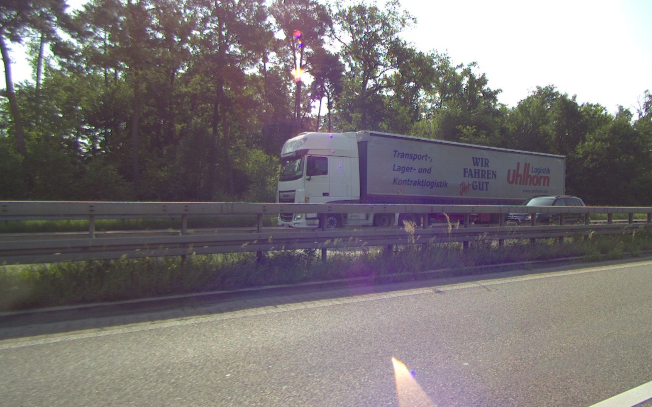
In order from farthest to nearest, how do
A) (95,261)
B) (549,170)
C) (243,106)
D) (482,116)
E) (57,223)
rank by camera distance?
(482,116), (243,106), (549,170), (57,223), (95,261)

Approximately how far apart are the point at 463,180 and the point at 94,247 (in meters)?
16.2

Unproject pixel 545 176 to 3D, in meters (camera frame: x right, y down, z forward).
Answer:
(12.20, -1.43, 21.94)

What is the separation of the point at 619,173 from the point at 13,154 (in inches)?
3061

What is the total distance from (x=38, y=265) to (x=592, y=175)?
6532 cm

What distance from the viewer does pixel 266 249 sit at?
821cm

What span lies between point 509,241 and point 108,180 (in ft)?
101

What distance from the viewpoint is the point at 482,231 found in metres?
9.85

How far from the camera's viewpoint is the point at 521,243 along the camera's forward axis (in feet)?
33.1

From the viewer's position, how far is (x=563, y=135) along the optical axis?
6123 centimetres

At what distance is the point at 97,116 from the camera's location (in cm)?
4732

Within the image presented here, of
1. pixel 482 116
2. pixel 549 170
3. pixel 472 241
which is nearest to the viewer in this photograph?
pixel 472 241

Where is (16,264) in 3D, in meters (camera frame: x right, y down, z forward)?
(-4.76, 0.90, 6.62)

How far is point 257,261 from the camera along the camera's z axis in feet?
23.4

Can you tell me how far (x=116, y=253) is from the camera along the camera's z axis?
246 inches

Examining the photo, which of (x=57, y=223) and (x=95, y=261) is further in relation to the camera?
(x=57, y=223)

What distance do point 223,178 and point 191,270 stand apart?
30198 millimetres

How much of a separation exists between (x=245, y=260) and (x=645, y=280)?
7.42 m

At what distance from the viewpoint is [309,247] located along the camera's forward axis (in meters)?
7.78

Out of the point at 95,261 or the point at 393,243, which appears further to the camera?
the point at 393,243

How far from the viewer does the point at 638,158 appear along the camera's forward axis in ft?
174

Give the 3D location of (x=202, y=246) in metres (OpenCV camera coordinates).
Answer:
(-2.01, 0.68, 6.84)
